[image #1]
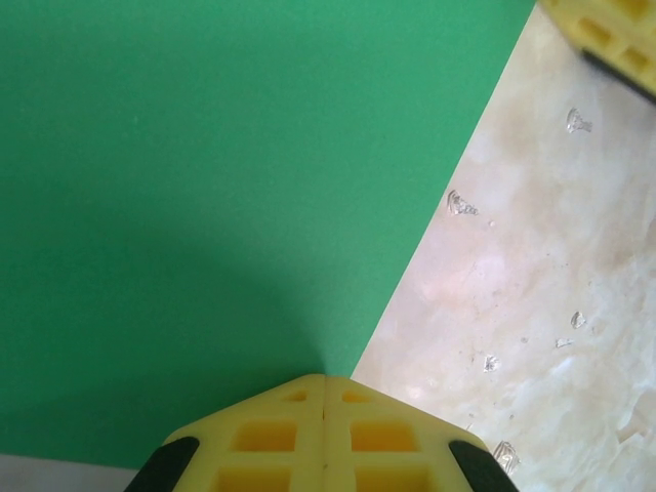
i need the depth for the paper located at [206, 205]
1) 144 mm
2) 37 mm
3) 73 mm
3)

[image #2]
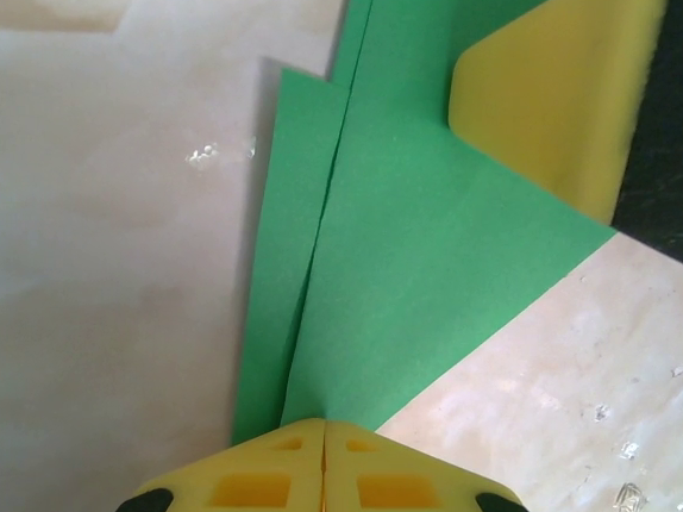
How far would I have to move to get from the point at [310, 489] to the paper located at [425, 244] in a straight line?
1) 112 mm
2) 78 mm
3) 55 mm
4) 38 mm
3)

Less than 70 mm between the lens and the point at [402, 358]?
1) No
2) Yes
1)

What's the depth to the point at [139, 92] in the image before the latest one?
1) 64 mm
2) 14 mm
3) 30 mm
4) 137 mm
1)

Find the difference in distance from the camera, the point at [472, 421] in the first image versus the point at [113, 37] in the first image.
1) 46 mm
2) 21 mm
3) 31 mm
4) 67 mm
4)

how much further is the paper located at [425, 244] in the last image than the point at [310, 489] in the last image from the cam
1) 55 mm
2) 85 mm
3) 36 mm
3)

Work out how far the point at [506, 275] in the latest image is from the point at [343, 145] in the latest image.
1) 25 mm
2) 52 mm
2)

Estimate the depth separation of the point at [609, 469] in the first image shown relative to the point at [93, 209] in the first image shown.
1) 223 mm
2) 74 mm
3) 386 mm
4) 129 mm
4)

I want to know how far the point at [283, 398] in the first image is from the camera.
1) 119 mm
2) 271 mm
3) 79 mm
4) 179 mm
3)

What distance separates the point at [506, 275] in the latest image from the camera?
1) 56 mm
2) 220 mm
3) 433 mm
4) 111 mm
4)

